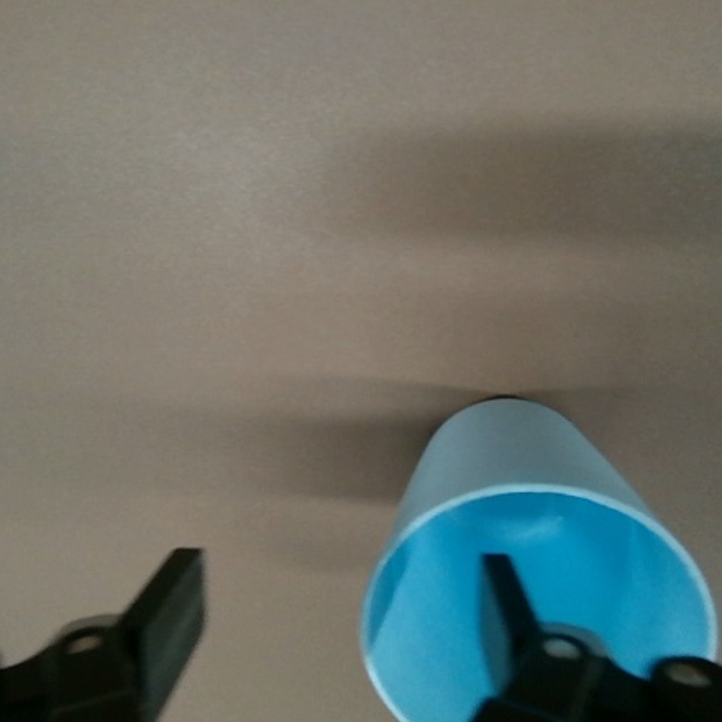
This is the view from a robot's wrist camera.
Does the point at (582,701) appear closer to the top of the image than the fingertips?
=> No.
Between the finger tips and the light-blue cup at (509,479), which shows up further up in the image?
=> The light-blue cup at (509,479) is further up in the image.
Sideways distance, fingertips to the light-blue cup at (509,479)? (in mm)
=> Roughly 37 millimetres right for the light-blue cup at (509,479).
